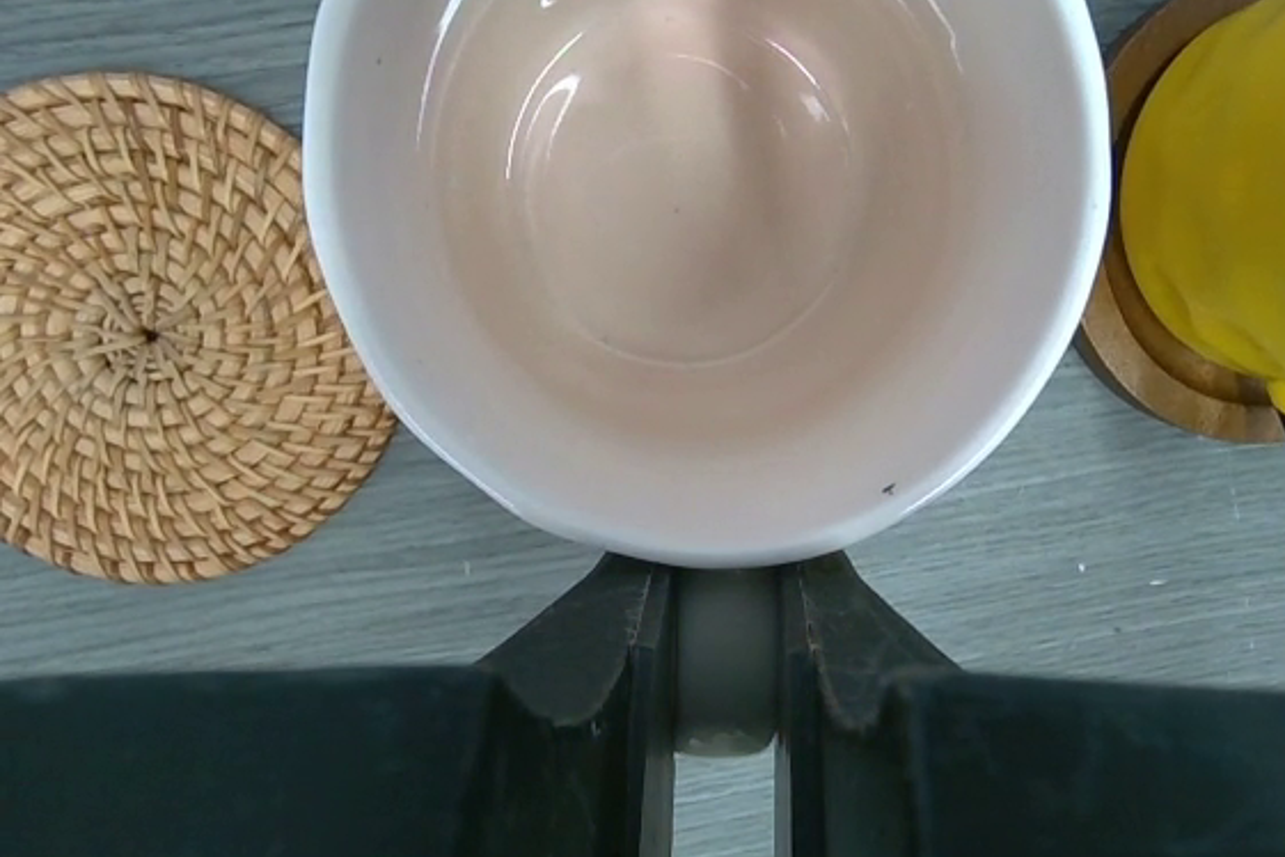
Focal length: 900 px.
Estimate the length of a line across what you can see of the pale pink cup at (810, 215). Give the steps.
Real size ~ 8.4 cm
Edges: (308, 215), (1107, 215)
Apparent size = 1107 - 308 = 799 px
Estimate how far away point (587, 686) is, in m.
0.07
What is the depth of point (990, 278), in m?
0.11
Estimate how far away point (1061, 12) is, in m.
0.10
